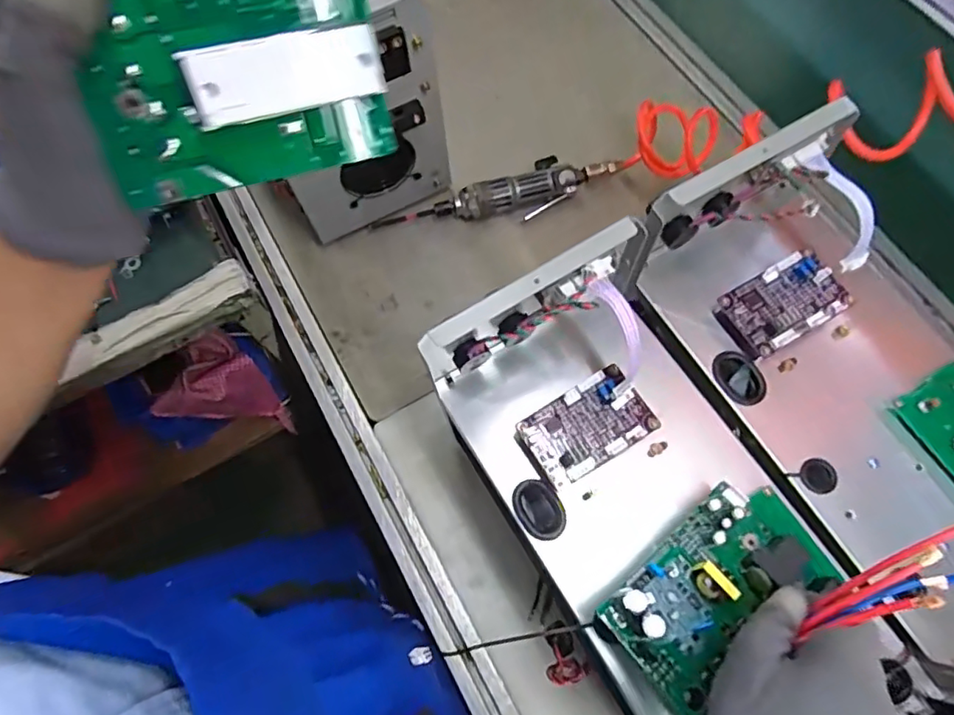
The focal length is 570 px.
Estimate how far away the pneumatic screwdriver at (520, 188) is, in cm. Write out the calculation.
Opposite edges: (370, 227), (637, 161)
Physical span across the view ≈ 34.5 cm
Span in pixels = √((637 - 370)² + (227 - 161)²) = 275 px
Depth = focal length · physical span / span in pixels = 570 · 34.5 / 275 = 71.5 cm
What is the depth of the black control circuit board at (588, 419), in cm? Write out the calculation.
Opposite edges: (531, 462), (638, 392)
Physical span across the view ≈ 9.6 cm
Span in pixels = √((638 - 531)² + (462 - 392)²) = 128 px
Depth = focal length · physical span / span in pixels = 570 · 9.6 / 128 = 42.8 cm
